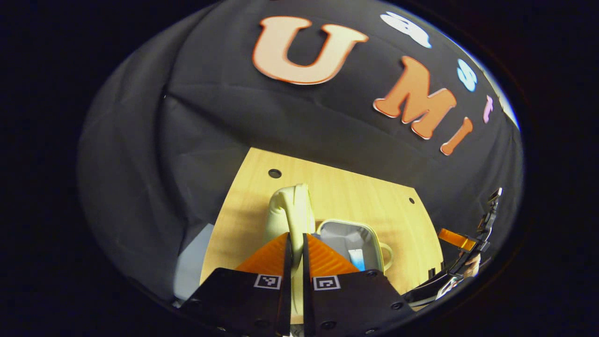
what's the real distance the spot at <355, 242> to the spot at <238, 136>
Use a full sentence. The spot at <238, 136> lies at a distance from the spot at <355, 242> of about 0.686 metres.
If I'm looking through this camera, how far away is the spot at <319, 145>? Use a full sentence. Looking through the camera, the spot at <319, 145> is about 0.637 metres away.
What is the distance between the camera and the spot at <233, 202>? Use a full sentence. Relative to the camera, the spot at <233, 202> sits at a depth of 0.449 metres.
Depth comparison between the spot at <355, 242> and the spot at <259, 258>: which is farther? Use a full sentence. In this photo, of the spot at <355, 242> and the spot at <259, 258>, the more distant one is the spot at <355, 242>.
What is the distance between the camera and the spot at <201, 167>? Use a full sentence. The spot at <201, 167> lies at roughly 0.662 metres from the camera.
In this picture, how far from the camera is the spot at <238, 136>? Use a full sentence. The scene depth at the spot at <238, 136> is 0.627 metres.
